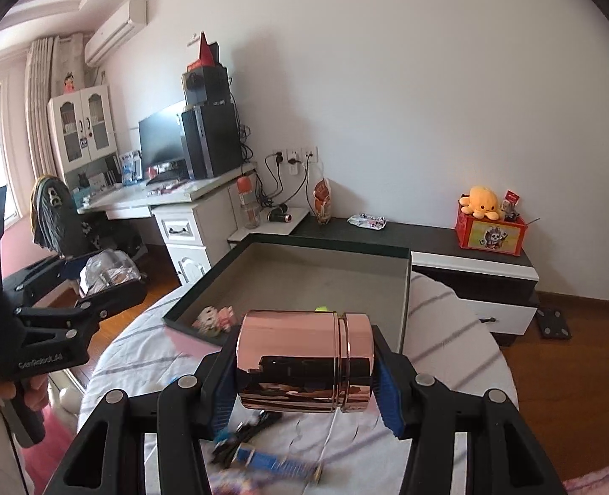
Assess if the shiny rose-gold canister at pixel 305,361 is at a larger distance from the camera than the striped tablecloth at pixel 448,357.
No.

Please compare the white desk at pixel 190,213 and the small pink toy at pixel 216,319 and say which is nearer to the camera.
The small pink toy.

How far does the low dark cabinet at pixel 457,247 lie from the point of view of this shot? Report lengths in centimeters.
Around 103.0 centimeters.

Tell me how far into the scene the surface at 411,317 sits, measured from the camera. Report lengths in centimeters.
Around 31.8 centimeters.

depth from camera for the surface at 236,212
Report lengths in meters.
Around 1.295 meters.

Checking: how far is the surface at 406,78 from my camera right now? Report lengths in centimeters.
Around 94.6 centimeters.

